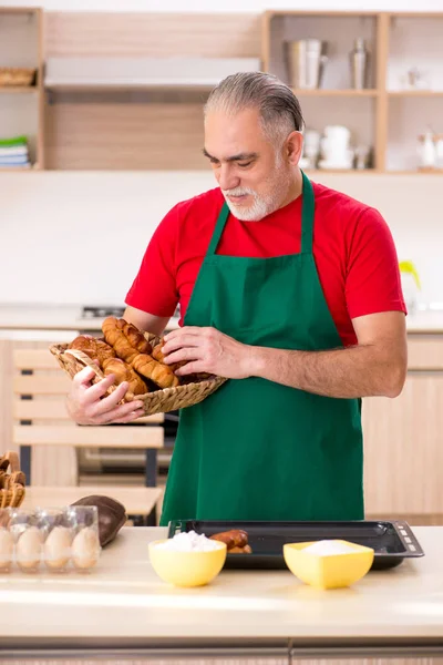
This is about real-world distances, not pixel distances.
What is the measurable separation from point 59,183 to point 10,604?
3922 mm

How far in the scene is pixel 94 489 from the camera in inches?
129

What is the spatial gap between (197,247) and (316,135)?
2.84m

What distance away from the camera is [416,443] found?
175 inches

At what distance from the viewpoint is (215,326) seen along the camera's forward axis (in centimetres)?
204

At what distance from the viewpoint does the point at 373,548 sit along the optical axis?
1.57 m

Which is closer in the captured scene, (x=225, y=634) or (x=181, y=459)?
(x=225, y=634)

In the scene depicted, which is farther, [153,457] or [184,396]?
[153,457]

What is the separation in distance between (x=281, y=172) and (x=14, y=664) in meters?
1.09

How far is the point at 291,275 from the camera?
78.7 inches

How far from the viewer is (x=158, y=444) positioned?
10.3 feet

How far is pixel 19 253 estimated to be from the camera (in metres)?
5.10

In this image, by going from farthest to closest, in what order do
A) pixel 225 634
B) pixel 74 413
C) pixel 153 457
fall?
1. pixel 153 457
2. pixel 74 413
3. pixel 225 634

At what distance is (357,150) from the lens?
484 cm

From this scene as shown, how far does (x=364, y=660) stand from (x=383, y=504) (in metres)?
3.20

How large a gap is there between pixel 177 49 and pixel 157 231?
10.0 ft

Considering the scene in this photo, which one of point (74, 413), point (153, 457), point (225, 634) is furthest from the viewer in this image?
point (153, 457)

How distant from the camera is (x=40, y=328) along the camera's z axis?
4.39 meters

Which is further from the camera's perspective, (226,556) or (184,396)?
(184,396)

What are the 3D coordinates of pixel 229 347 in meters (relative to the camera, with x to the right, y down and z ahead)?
(0.02, 0.03, 1.87)

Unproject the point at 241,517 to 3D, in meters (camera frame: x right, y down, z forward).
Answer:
(0.04, 0.37, 1.96)

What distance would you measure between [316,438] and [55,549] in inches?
26.4

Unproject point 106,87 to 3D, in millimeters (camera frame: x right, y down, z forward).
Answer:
(-556, -1189, 4770)
